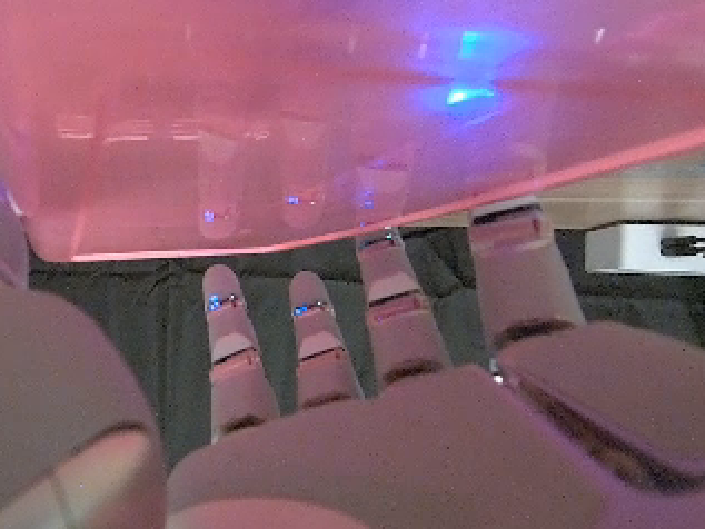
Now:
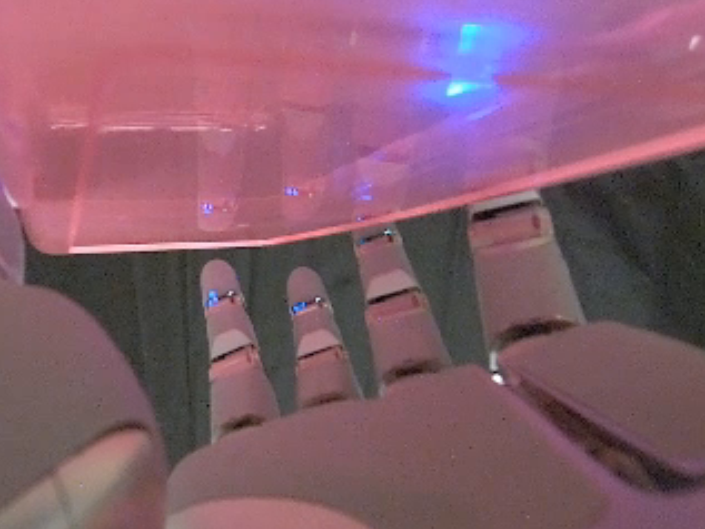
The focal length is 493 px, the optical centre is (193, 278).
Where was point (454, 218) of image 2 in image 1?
hidden
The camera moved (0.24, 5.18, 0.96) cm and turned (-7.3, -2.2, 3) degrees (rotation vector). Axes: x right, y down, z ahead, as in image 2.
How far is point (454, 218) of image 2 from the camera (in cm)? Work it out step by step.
In image 1: hidden, so can't triangulate
Depth by eye ≈ 68.2 cm
